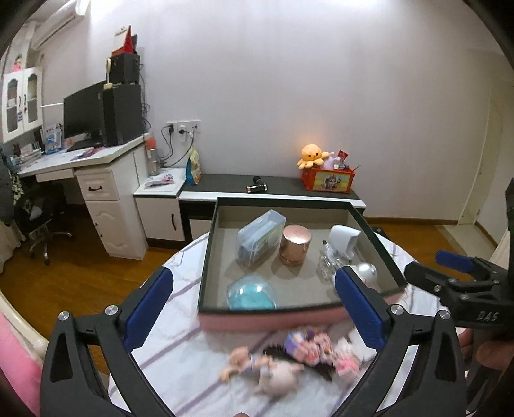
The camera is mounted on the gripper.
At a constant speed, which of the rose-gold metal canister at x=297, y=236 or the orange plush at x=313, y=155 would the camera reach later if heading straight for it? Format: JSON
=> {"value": "the orange plush"}
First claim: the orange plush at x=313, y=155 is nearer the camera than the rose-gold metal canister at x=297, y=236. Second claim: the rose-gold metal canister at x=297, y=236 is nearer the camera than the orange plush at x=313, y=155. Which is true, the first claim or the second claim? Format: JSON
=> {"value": "the second claim"}
